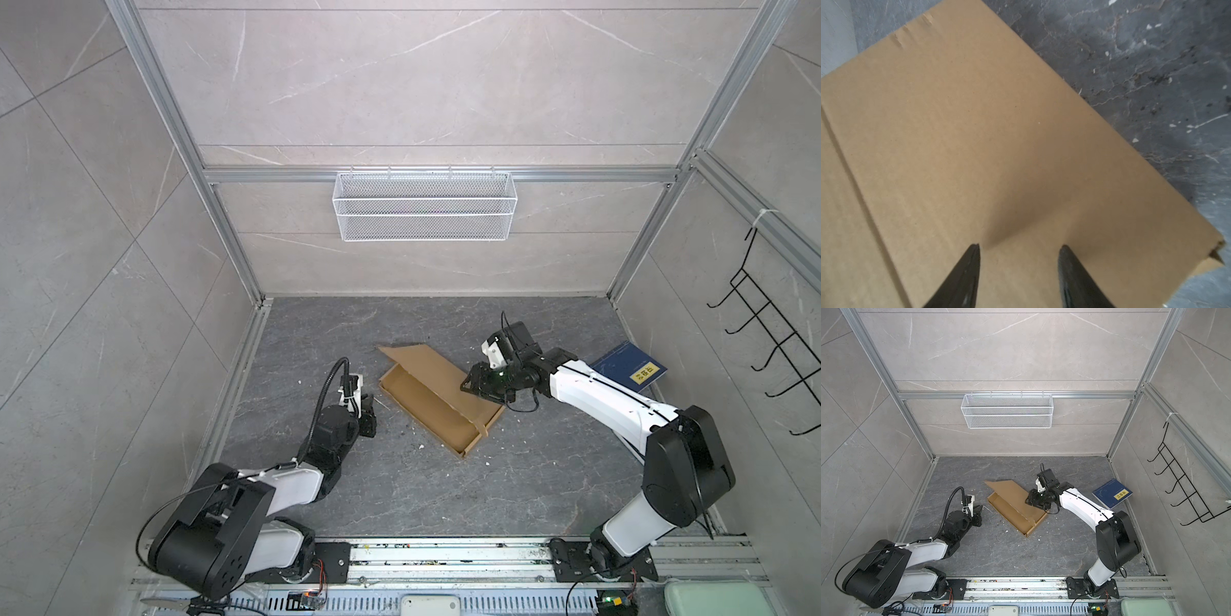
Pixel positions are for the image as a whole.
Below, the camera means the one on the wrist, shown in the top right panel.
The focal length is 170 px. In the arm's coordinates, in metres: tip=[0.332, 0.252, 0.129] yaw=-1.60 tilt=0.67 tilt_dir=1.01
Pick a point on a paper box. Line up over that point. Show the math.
Paper box: pixel (943, 133)
Going straight down, the gripper lands at: (1023, 245)
Offset right in the image: about -0.063 m
Offset up in the image: about 0.059 m
Image right, in the arm's axes = (cos(yaw), sin(yaw)) = (cos(-1.60), sin(-1.60)) = (-0.029, -1.000)
Image up, in the arm's axes = (-sin(yaw), cos(yaw)) = (1.000, -0.029)
Move = offset right * image right + offset up * image up = -0.063 * (-0.029, -1.000) + 0.059 * (1.000, -0.029) = (0.061, 0.061) m
Target = tip + move = (0.332, 0.252) + (0.061, 0.061) = (0.393, 0.313) m
Distance to move = sqrt(0.061^2 + 0.061^2) = 0.086 m
Lined up before moving (within 0.02 m)? 0.086 >= 0.02, so no
